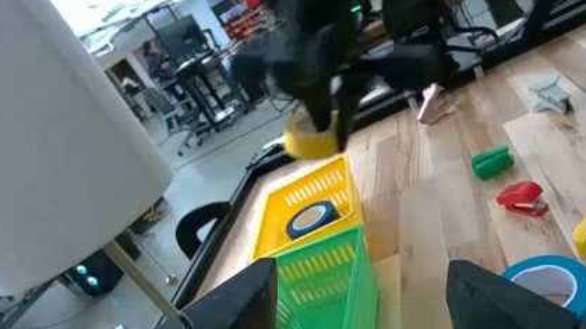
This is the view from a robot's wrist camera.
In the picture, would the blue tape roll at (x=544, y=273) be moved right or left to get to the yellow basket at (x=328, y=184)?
left

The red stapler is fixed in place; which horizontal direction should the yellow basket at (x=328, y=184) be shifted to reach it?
right

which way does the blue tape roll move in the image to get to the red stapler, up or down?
up

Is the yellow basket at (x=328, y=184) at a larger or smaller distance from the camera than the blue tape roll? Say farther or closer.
farther

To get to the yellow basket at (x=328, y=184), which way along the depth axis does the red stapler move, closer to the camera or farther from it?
farther

